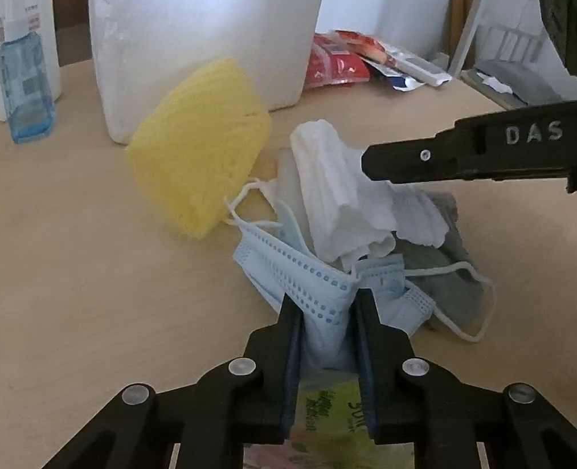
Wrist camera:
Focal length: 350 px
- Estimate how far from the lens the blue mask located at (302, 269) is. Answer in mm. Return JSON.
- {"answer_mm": 101}
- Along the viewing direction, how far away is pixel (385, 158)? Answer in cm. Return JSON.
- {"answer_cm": 15.4}
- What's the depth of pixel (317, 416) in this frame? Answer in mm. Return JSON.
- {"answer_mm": 109}
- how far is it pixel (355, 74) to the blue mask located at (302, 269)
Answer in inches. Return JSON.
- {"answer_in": 11.6}
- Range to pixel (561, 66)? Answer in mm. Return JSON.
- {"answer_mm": 1451}
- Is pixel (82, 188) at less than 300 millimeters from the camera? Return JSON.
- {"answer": true}
